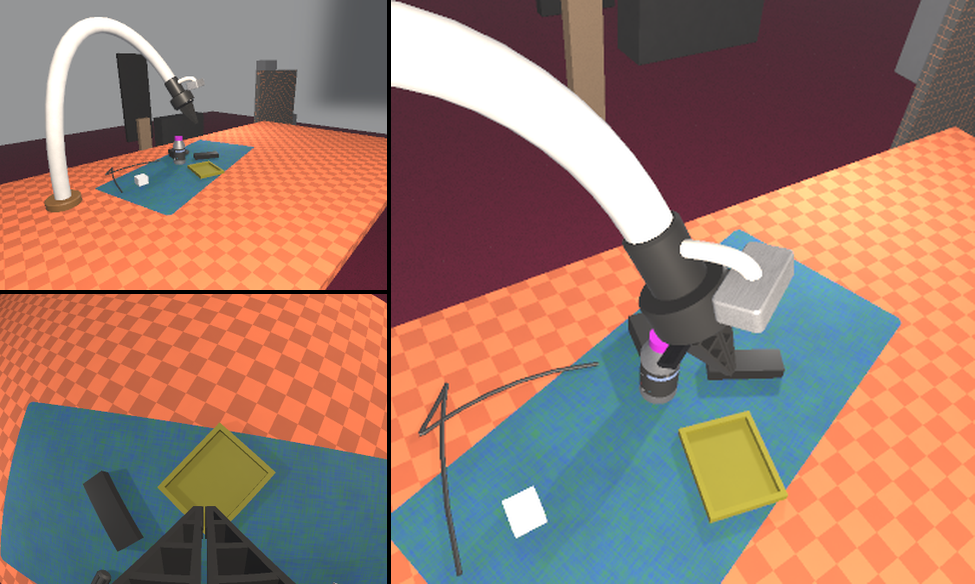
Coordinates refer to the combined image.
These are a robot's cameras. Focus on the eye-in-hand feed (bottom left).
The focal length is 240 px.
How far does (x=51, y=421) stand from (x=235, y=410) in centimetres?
28.9

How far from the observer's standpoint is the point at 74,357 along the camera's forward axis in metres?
0.366

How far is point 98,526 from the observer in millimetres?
288

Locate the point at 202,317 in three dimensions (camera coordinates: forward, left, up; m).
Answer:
(0.345, -0.012, 0.195)

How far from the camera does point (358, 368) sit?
28.9cm

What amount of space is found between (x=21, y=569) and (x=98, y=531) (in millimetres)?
194

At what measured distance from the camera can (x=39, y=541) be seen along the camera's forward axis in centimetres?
29.4

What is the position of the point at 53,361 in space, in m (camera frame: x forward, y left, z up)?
(0.373, 0.261, 0.145)

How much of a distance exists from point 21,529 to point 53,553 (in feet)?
0.257

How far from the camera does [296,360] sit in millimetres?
306

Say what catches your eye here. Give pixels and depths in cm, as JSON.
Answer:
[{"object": "tray", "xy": [217, 476], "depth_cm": 28.0}, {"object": "block", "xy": [112, 511], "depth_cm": 27.2}]

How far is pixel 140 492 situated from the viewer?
291mm

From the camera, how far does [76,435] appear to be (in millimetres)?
325

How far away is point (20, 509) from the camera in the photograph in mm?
312
